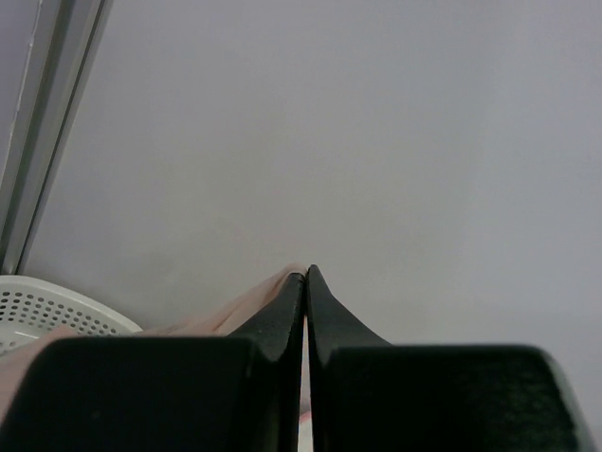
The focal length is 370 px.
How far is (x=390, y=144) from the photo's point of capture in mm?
331

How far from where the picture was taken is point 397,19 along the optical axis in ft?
0.919

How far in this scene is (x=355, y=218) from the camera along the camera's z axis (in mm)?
369

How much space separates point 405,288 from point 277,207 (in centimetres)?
17.3

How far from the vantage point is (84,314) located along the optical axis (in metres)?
0.470

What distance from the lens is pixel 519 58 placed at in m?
0.287

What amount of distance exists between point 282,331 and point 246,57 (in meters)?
0.271

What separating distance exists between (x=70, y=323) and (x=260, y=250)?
0.272 meters

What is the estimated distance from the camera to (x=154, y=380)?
0.032 metres

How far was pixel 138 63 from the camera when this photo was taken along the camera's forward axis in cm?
30.3

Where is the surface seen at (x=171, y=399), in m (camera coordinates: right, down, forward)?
(-0.011, 0.015, 0.031)

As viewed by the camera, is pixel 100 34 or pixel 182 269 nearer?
pixel 100 34

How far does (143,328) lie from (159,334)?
26mm

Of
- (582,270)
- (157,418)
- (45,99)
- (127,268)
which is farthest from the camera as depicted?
(127,268)

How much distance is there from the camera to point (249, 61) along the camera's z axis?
0.301 m

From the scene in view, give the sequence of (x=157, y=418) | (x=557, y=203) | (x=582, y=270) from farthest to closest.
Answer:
(x=582, y=270)
(x=557, y=203)
(x=157, y=418)

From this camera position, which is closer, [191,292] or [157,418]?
[157,418]

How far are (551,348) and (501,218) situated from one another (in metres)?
0.212

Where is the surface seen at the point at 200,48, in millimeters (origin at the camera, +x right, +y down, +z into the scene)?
(-80, -142, 297)

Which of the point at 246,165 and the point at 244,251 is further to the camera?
the point at 244,251

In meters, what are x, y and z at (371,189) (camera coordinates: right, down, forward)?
(0.067, -0.035, 0.355)

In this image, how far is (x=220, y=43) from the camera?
0.295 metres

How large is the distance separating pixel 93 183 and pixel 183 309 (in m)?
0.195
